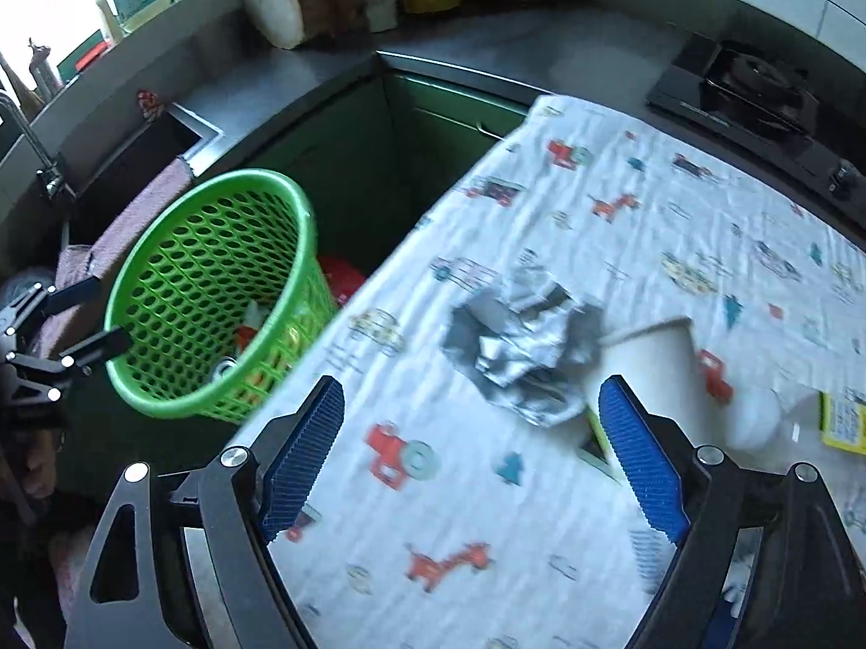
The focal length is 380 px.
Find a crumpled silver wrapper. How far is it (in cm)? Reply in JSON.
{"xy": [525, 348], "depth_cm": 18.2}
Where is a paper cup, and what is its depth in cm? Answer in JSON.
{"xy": [661, 373], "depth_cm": 15.7}
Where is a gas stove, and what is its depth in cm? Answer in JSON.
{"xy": [753, 90], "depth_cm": 40.7}
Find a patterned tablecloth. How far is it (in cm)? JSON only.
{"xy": [593, 207], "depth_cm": 29.5}
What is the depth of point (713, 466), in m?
0.063
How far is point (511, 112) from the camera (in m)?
0.496
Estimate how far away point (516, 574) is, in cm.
15.9
